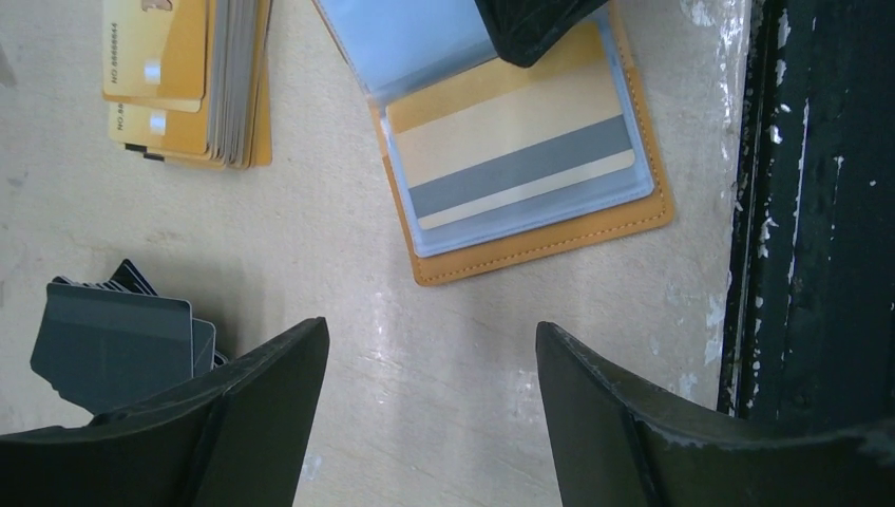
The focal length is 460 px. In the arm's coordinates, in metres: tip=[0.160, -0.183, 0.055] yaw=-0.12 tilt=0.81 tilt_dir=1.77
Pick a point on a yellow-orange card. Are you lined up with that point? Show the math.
Yellow-orange card: at (153, 29)
Going straight down, the gripper lands at: (469, 306)
Gap right in the image ~ -0.127 m
Gap up in the image ~ 0.115 m
Image right, in the arm's axes = (cos(yaw), sin(yaw)) = (cos(-0.12), sin(-0.12)) = (0.993, -0.120)
Image up, in the arm's axes = (-sin(yaw), cos(yaw)) = (0.120, 0.993)
Move = gap right * image right + gap up * image up = -0.127 * (0.993, -0.120) + 0.115 * (0.120, 0.993) = (-0.112, 0.129) m
Goal = tip + move = (0.160, -0.183) + (-0.112, 0.129) = (0.048, -0.054) m
Length of the move = sqrt((-0.112)**2 + 0.129**2) = 0.171 m
Lined up (within 0.02 m)? 0.171 >= 0.02, so no
